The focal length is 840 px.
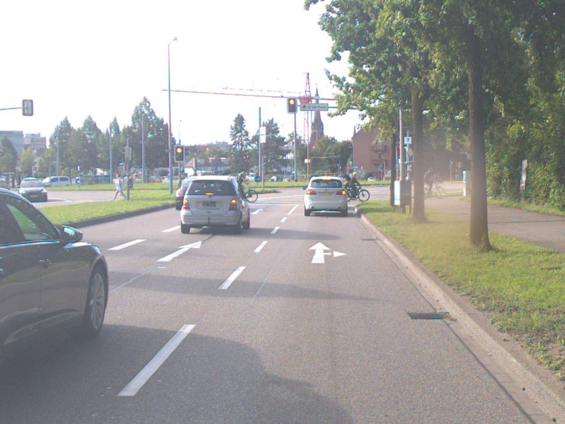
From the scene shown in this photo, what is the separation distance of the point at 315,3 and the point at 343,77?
864 cm

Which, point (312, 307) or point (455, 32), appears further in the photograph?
point (455, 32)

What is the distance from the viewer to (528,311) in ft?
28.8

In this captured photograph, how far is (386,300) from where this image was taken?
11.1 meters

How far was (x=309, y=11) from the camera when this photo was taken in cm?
2672

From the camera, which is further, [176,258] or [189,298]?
[176,258]

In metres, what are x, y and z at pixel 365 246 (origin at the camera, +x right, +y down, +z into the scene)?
(1.98, 0.79, 20.05)

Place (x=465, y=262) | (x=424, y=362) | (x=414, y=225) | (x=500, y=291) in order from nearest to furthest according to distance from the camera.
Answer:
(x=424, y=362), (x=500, y=291), (x=465, y=262), (x=414, y=225)

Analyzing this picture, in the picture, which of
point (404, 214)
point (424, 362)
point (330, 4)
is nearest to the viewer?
point (424, 362)

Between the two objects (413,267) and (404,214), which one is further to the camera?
(404,214)

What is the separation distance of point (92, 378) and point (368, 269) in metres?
8.85

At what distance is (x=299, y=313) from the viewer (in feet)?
32.7

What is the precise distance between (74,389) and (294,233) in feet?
58.1

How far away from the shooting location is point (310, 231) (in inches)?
994

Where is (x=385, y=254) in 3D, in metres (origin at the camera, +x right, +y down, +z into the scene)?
(2.20, 0.88, 17.86)

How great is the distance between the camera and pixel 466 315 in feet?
30.2

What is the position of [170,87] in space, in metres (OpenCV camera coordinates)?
(-7.26, -7.76, 55.36)

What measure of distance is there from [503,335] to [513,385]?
1.46 meters

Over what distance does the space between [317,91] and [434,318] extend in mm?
42562

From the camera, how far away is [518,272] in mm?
12892

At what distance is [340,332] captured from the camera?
8683mm

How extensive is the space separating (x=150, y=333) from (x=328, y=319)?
204 centimetres

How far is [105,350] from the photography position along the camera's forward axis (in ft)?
25.8
